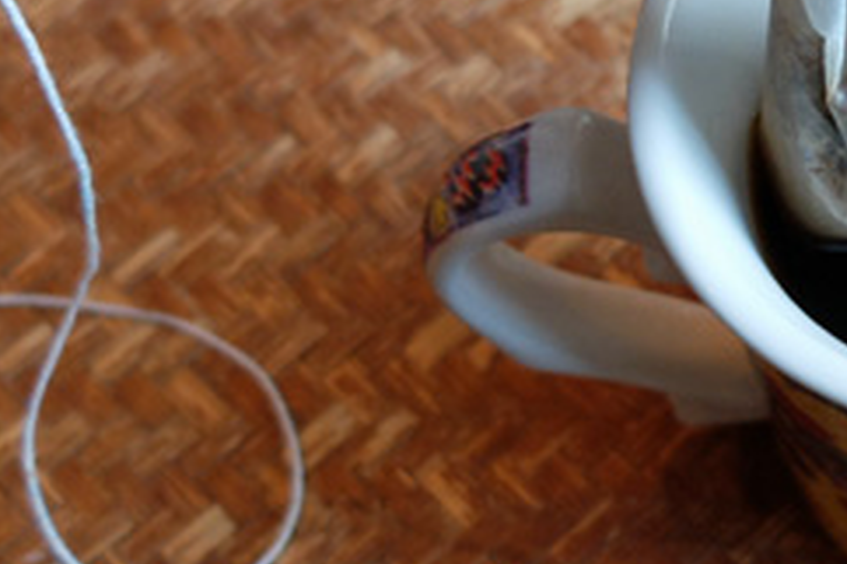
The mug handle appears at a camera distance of 351mm.
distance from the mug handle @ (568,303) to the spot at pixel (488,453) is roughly 40mm
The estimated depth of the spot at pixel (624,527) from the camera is 375mm.
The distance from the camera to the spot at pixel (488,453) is 382mm.
